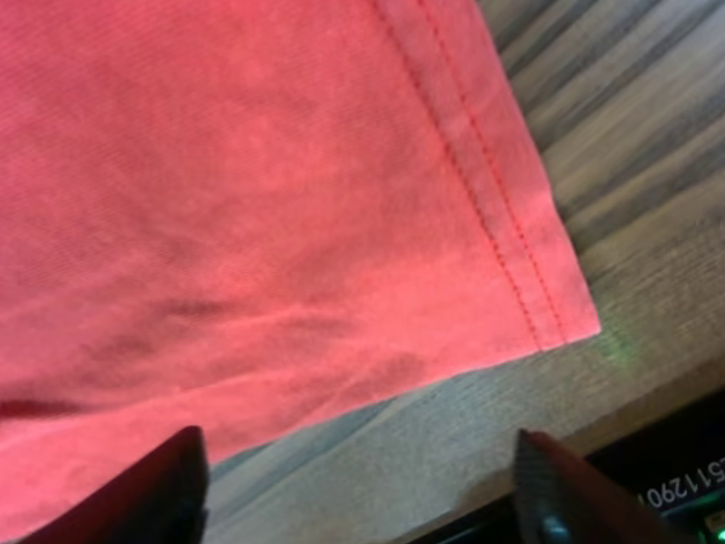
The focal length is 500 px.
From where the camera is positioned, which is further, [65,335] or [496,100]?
[65,335]

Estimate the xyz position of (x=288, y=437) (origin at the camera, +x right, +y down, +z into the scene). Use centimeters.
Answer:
(-2.4, 5.3, 16.0)

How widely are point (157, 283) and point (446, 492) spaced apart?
5.69 inches

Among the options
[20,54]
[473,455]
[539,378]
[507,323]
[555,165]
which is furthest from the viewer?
[473,455]

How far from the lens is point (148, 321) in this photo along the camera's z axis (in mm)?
113

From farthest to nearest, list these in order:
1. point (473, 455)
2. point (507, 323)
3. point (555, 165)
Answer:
1. point (473, 455)
2. point (507, 323)
3. point (555, 165)

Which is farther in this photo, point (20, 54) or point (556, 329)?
point (556, 329)

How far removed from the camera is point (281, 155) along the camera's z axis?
0.090 meters

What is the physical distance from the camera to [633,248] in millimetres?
117

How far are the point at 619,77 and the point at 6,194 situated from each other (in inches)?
4.48

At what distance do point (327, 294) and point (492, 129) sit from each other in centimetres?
4.8

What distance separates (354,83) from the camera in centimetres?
8.2

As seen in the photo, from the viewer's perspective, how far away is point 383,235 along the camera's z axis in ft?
0.334

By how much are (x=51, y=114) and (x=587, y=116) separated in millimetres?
95

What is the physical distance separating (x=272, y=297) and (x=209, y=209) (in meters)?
0.025

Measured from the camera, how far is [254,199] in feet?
0.311

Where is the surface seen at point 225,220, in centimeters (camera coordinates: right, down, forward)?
(-2.7, -1.0, 9.7)

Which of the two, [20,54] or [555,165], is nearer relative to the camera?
[20,54]

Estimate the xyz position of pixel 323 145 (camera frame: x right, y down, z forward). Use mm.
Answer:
(-7, -23, 89)

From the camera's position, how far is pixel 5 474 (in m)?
0.152

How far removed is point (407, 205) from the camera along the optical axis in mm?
98

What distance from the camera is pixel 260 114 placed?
85 millimetres

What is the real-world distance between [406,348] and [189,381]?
55mm
